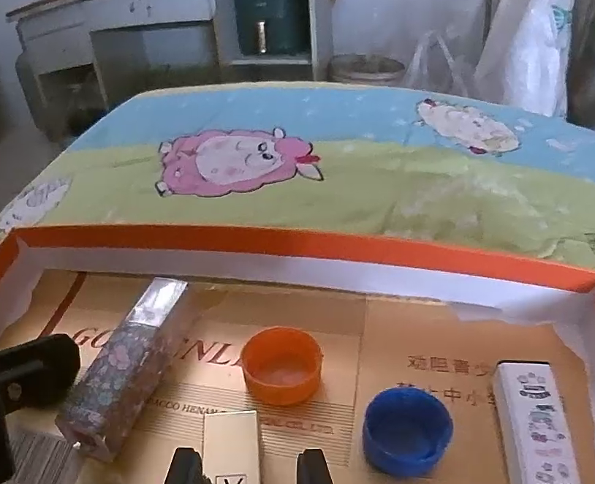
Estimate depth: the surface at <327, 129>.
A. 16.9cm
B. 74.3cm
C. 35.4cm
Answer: C
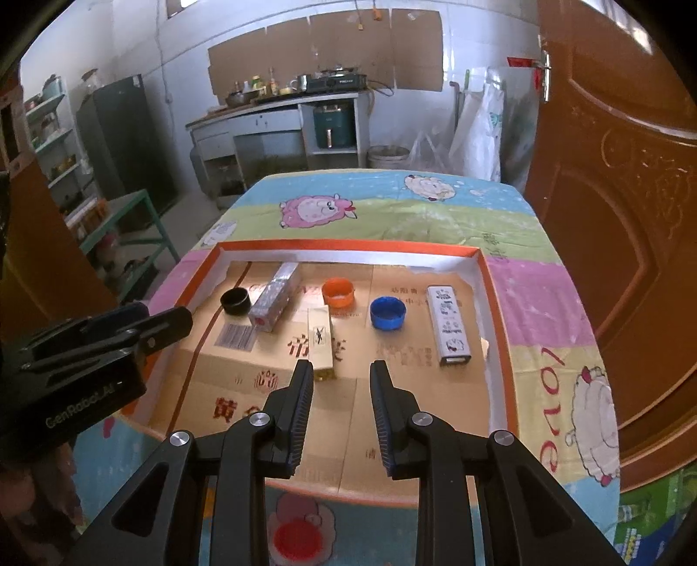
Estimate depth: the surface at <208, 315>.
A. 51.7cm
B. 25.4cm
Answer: B
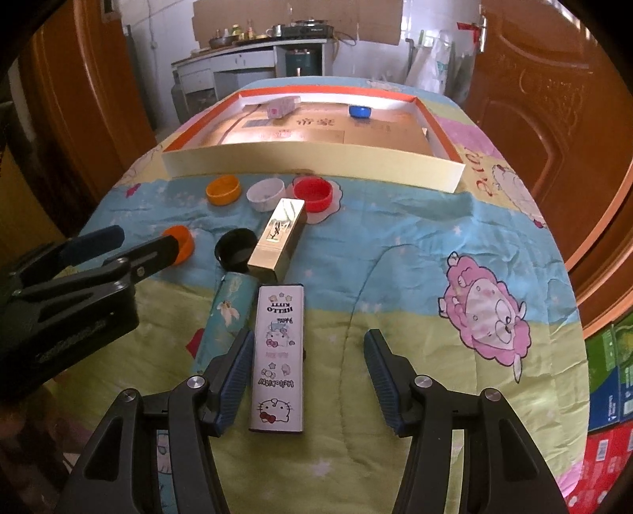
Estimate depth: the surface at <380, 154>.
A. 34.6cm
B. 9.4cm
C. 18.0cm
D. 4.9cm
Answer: C
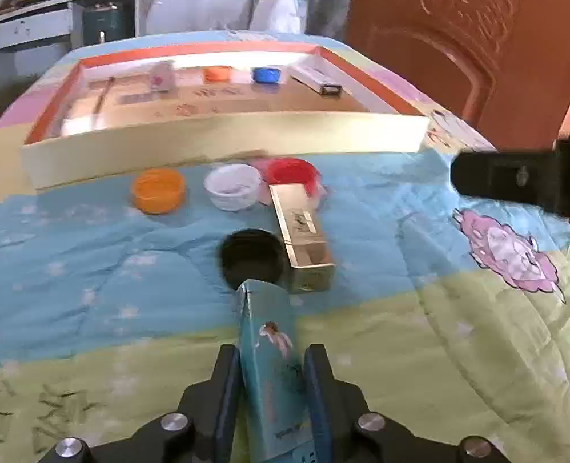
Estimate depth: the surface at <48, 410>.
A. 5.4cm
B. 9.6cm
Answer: B
